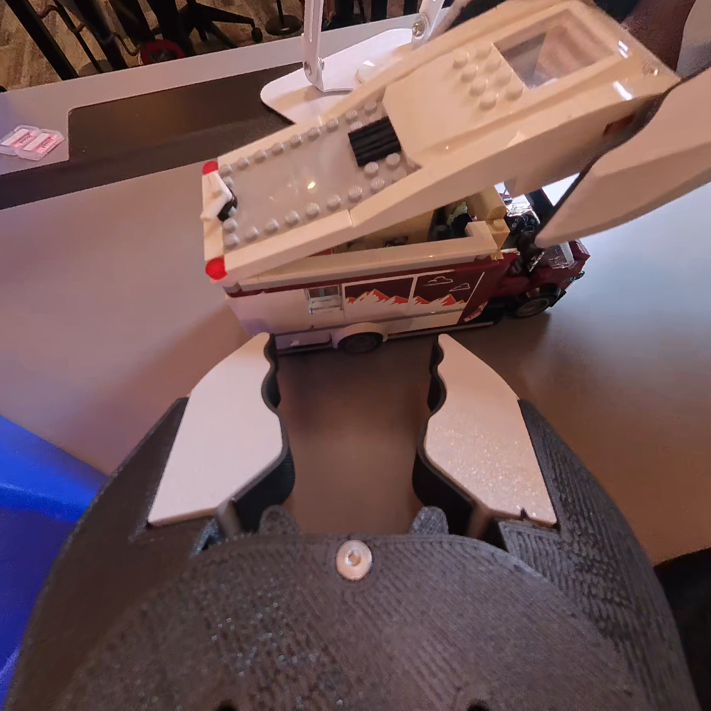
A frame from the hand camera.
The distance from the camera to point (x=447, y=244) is 4.8 inches.
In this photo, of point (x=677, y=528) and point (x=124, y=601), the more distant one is point (x=677, y=528).
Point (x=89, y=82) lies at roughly 12.5 inches from the camera.
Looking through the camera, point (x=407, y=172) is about 4.1 inches away.
